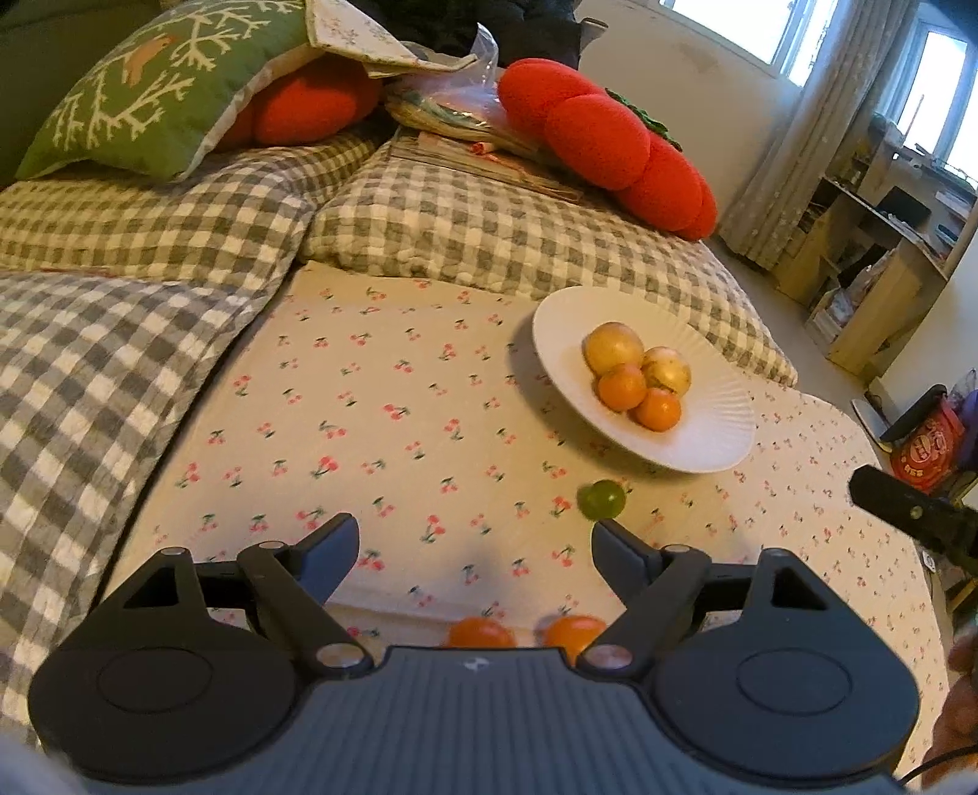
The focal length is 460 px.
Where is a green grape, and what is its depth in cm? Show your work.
Pixel: (599, 501)
Opposite edges: (579, 504), (626, 496)
Span in the image = sqrt((626 - 579)^2 + (504 - 496)^2) = 48 px
True span ≈ 3.2 cm
Depth = focal length * true span / span in the image = 460 * 3.2 / 48 = 30.7 cm
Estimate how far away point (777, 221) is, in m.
1.83
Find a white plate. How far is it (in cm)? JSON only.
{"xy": [711, 437], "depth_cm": 34.1}
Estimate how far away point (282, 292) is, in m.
0.36
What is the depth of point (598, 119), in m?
0.43
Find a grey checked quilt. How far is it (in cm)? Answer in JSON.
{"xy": [402, 216], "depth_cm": 39.1}
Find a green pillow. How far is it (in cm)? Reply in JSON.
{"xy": [158, 103], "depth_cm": 26.7}
